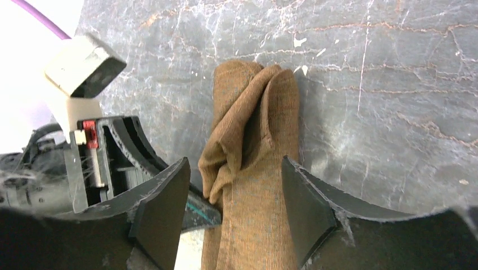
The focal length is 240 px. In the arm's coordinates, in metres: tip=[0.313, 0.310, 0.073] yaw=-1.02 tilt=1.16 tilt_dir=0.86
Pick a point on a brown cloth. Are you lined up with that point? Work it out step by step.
Brown cloth: at (254, 133)
Spot straight below the gripper: (267, 165)
Offset right in the picture ≈ -0.003 m
Offset up in the picture ≈ 0.023 m
Picture right, in the arm's axes = (cos(yaw), sin(yaw)) = (cos(-1.02), sin(-1.02)) = (0.523, -0.852)
Picture up, in the arm's axes = (-sin(yaw), cos(yaw)) = (0.852, 0.523)
Move = offset right × picture right + offset up × picture up = -0.003 × (0.523, -0.852) + 0.023 × (0.852, 0.523) = (0.018, 0.015) m
Target = tip + move = (0.313, 0.310) + (0.018, 0.015) = (0.331, 0.325) m
Length of the move = √(0.018² + 0.015²) = 0.023 m
Lined up (within 0.02 m)? 0.023 ≥ 0.02, so no
